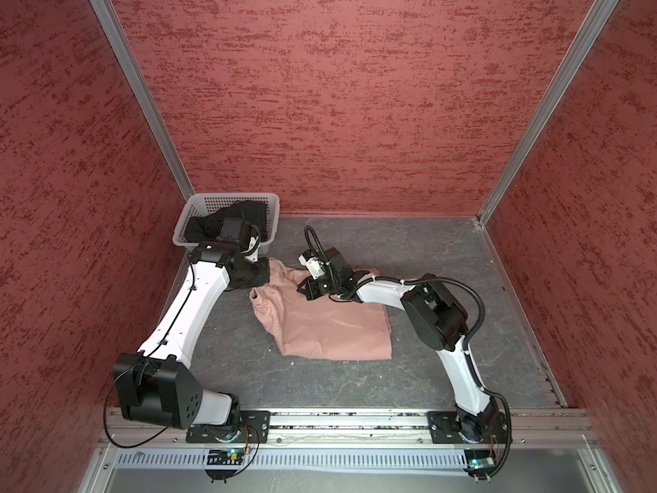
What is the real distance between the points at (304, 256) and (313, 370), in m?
0.33
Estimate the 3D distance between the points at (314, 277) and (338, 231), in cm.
34.5
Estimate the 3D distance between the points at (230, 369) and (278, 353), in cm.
13.7
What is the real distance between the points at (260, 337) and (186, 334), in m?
0.48
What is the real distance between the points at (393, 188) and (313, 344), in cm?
65.9
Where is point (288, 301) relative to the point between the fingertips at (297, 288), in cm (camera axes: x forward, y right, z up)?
-2.2, -2.5, -3.7
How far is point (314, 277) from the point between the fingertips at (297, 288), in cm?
10.9
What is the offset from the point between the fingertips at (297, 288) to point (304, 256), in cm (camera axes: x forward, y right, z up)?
-5.2, 2.8, 10.6
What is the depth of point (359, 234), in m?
1.18
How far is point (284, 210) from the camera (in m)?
1.26
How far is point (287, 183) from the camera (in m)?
1.14
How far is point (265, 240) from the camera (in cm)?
101.2
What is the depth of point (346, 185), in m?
1.14
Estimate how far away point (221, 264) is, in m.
0.54
